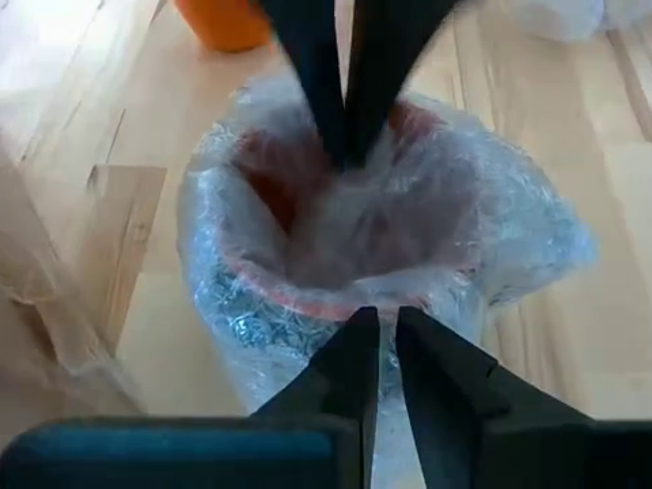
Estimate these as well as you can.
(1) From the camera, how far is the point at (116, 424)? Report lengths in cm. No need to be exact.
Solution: 4 cm
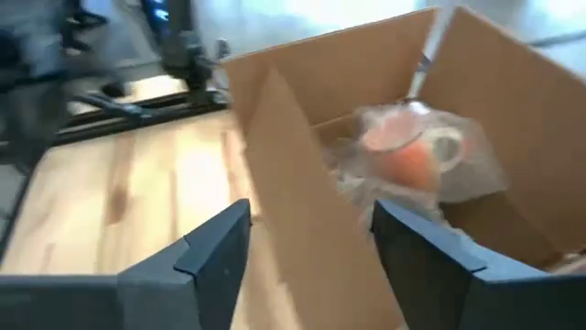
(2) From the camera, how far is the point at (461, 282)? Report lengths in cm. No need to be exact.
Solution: 6 cm
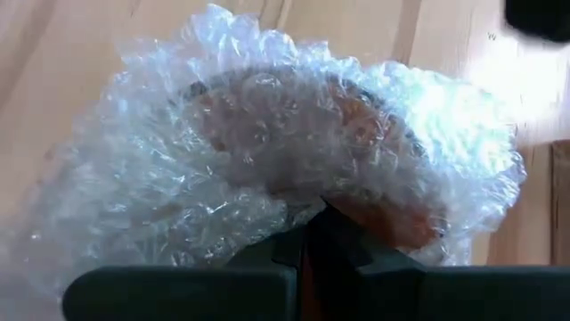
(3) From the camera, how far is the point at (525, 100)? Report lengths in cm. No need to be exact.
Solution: 19 cm
